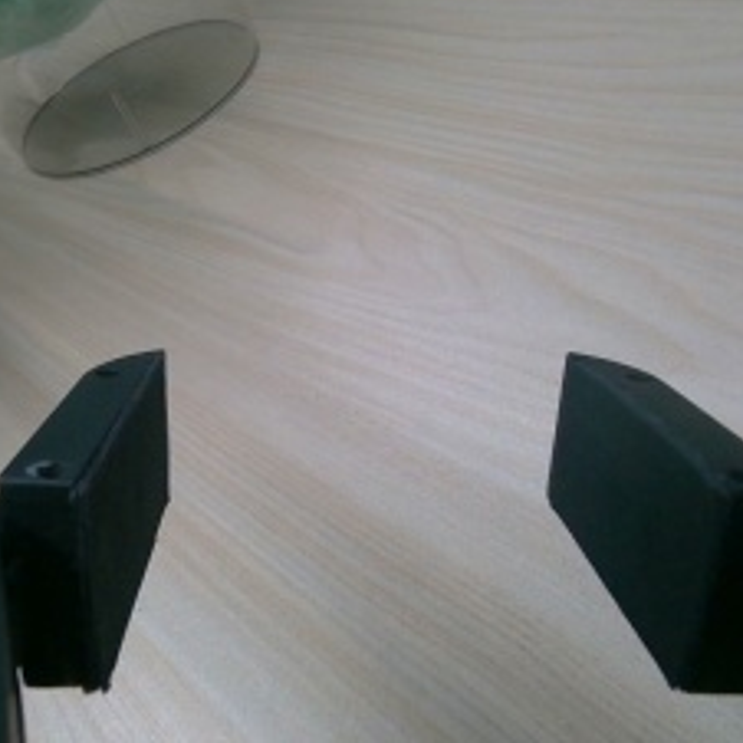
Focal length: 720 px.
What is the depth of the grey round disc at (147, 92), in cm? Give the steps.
Physical span ≈ 13.8 cm
Endpoints: (26, 160), (251, 36)
Apparent span = √((251 − 26)² + (160 − 36)²) = 257 px
Distance from the camera = focal length × physical span / apparent span = 720 × 13.8 / 257 = 38.7 cm
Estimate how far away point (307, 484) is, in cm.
19.1
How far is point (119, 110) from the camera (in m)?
0.379
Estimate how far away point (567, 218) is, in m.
0.220
